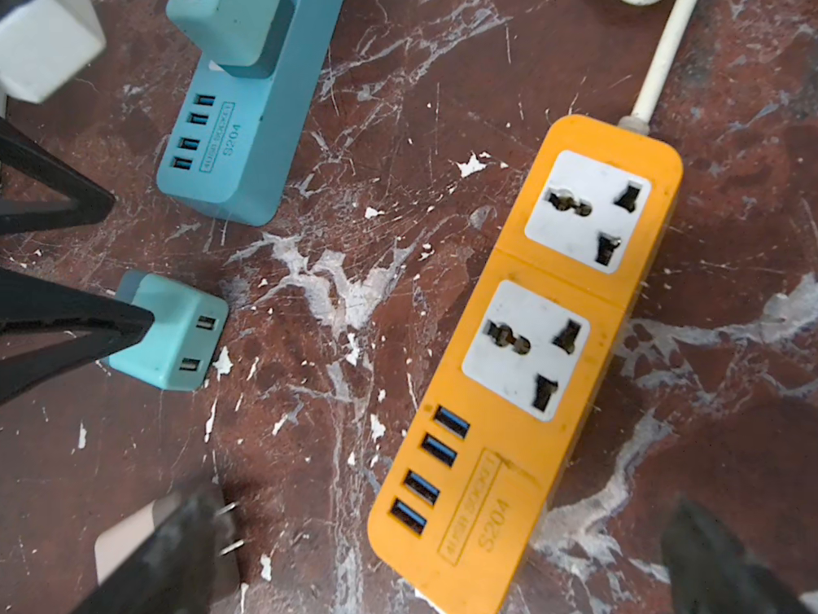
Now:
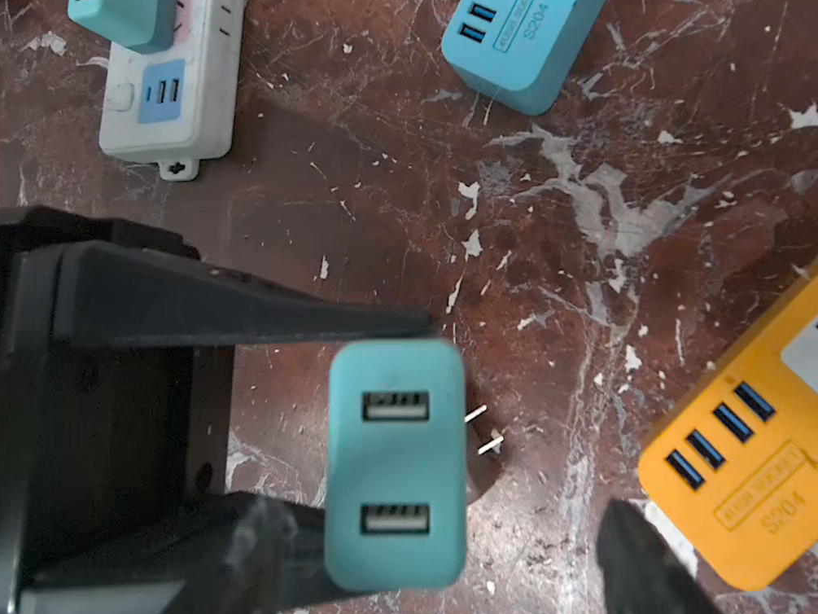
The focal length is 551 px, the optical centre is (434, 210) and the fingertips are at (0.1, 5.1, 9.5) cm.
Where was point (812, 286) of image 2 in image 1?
[474, 297]
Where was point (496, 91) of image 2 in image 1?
[215, 209]
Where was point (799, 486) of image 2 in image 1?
[501, 492]
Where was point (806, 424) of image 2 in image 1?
[494, 427]
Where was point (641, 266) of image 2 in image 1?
[370, 333]
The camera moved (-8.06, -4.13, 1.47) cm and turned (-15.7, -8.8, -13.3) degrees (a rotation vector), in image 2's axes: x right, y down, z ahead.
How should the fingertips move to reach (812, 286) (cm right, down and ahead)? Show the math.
Same point in image 1: (474, 297)
Lens distortion: small
Without the rotation = (474, 297) rotated by (15.7, 8.8, 13.3) degrees = (556, 163)
Parallax in x = 556 − 812 = -256 px
Pixels from centre = 556 − 434 = 122 px
Depth = (focal length × move right − pixels from centre × move ahead) / parallax = (551 × (-8.06) − 122 × 1.47) / (-256) = (-4441.06 − 179.34) / (-256) = -4620.4 / (-256) = 18.0 cm
Right of the camera ≈ 12.4 cm
Down from the camera ≈ 2.3 cm
Offset = (right, down, depth) − fingertips = (12.4, 2.3, 18.0) − (0.1, 5.1, 9.5) = (12.3, -2.8, 8.5) cm
Would the fingertips close on that exact spot? no
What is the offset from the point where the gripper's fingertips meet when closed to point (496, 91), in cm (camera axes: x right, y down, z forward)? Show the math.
Same point in image 1: (215, 209)
Lens distortion: small
Without the rotation = (215, 209) rotated by (15.7, 8.8, 13.3) degrees = (323, 17)
Parallax in x = 323 − 496 = -173 px
Pixels from centre = 323 − 434 = -111 px
Depth = (focal length × move right − pixels from centre × move ahead) / parallax = (551 × (-8.06) − (-111) × 1.47) / (-173) = (-4441.06 − (-163.17)) / (-173) = -4277.89 / (-173) = 24.7 cm
Right of the camera ≈ 2.8 cm
Down from the camera ≈ -5.0 cm
Offset = (right, down, depth) − fingertips = (2.8, -5.0, 24.7) − (0.1, 5.1, 9.5) = (2.7, -10.1, 15.2) cm
Would the fingertips close on that exact spot? no
